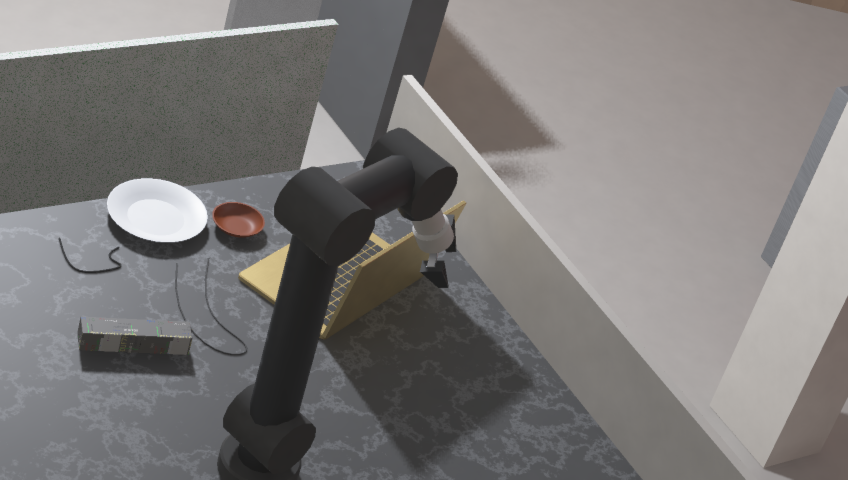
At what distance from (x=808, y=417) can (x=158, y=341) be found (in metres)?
2.148

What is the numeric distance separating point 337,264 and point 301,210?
0.101 m

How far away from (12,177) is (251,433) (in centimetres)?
106.4

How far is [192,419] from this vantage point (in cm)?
337.6

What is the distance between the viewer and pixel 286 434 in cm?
319.5

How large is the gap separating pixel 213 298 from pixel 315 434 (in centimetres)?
46.6

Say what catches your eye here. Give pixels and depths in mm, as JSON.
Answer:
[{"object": "plate", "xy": [157, 210], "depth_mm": 3781}, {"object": "bowl", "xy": [238, 219], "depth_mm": 3821}]

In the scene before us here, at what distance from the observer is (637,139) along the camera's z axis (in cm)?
616.9

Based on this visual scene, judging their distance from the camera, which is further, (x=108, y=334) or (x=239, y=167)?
(x=239, y=167)

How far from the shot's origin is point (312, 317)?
3071mm

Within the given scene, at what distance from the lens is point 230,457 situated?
3279mm

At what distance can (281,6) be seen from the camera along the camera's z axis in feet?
16.872

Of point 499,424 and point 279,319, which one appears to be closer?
point 279,319

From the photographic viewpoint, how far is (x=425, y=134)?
3959mm

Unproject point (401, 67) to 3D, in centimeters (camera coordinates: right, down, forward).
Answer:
(-6.2, -47.2, 554.4)

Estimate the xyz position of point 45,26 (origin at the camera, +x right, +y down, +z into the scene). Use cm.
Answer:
(-109.3, -61.7, 585.5)

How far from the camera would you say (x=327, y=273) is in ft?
9.906
